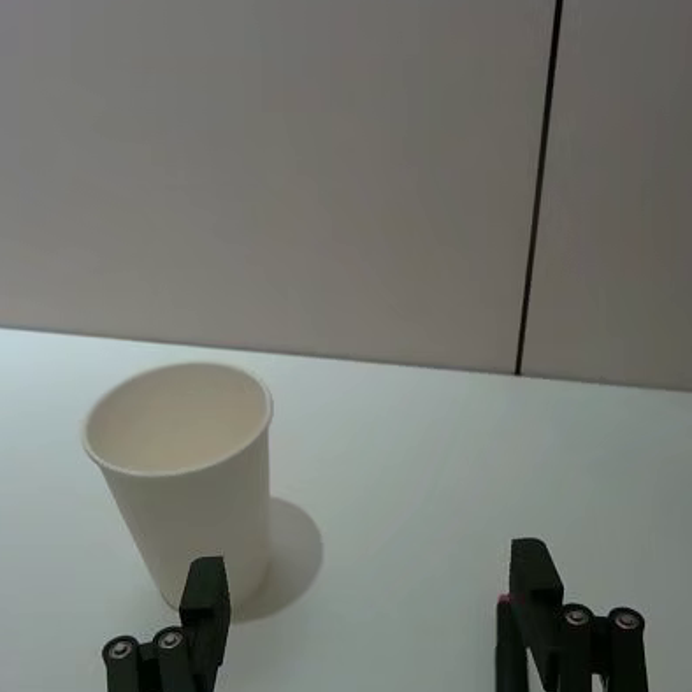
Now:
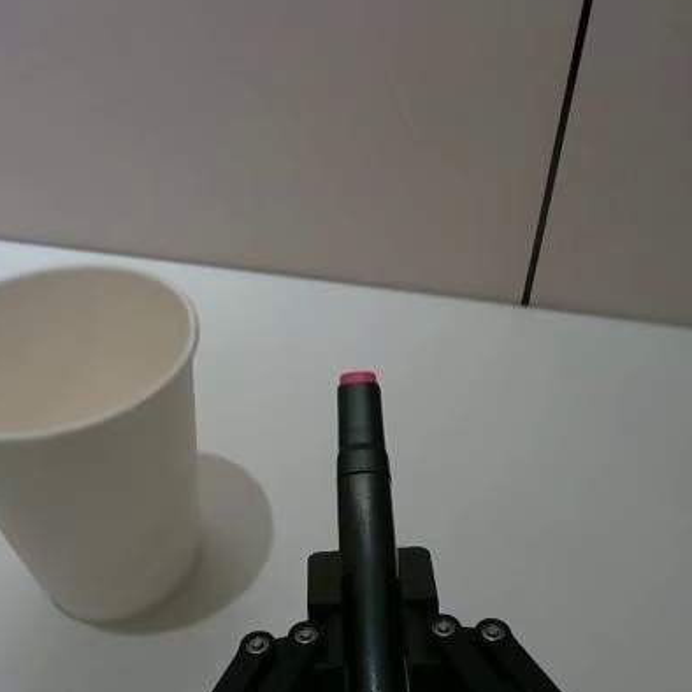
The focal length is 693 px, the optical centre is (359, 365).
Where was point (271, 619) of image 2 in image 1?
[324, 613]
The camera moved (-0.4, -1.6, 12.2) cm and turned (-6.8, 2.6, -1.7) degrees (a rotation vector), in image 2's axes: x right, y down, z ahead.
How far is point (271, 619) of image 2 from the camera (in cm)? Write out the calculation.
Same point in image 1: (324, 613)
Lens distortion: small
Corrected for the turn = (324, 613) rotated by (6.8, -2.6, 1.7) degrees = (288, 523)
Shift in y = 523 − 619 = -96 px
Pixels from centre = 523 − 365 = 158 px
Depth = (focal length × move down − pixels from centre × move ahead) ÷ shift = (693 × (-1.6) − 158 × 12.2) ÷ (-96) = (-1108.8 − 1927.6) ÷ (-96) = -3036.4 ÷ (-96) = 31.6 cm
